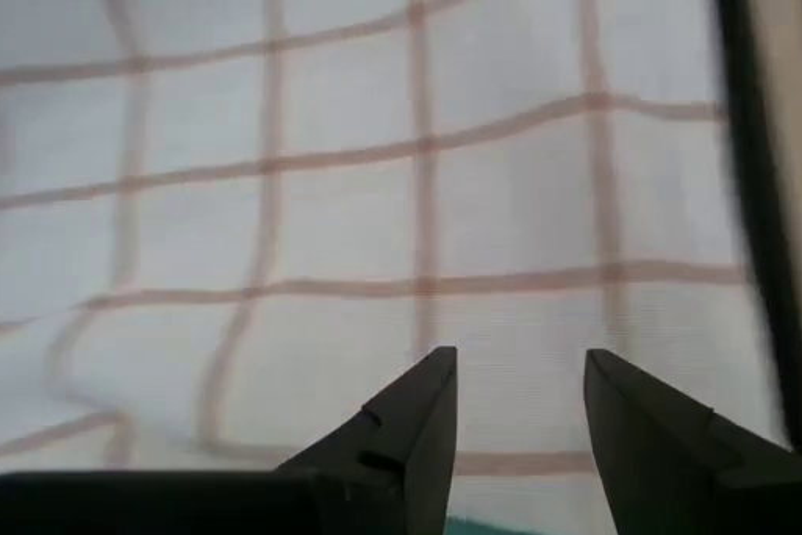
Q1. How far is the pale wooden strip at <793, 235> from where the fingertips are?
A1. 0.111 metres

